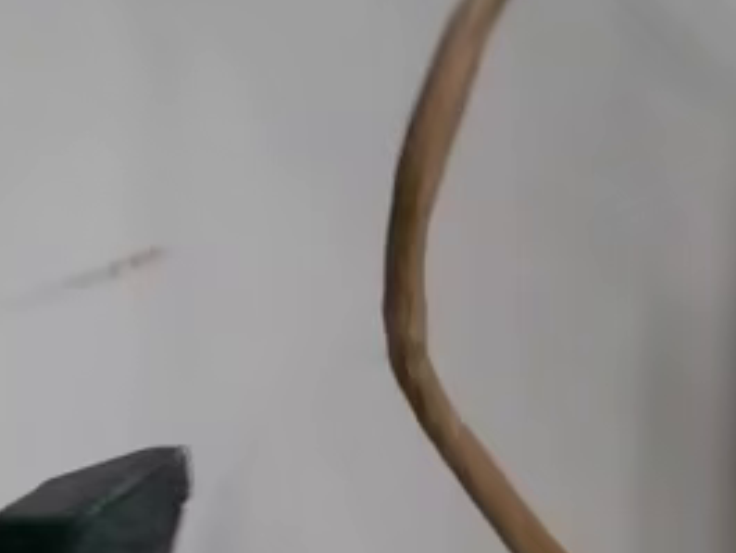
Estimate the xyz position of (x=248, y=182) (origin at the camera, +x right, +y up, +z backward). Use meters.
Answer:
(-0.019, 0.015, -0.178)

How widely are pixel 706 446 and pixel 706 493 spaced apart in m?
0.01

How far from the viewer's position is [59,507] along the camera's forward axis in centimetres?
8.1

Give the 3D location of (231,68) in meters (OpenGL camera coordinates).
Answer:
(-0.023, 0.035, -0.189)

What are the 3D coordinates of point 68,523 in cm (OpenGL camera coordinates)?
(-2.1, -1.8, -7.7)

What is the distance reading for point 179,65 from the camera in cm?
18.5

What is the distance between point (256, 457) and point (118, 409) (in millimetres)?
20

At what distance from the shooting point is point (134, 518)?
88 millimetres

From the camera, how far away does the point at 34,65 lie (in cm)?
17.3

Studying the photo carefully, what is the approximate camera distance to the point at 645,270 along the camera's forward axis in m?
0.21

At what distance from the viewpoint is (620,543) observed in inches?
6.76

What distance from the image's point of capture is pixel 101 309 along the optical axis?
15.6cm

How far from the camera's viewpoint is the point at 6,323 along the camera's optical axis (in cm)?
14.9

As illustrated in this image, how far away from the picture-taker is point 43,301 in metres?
0.15
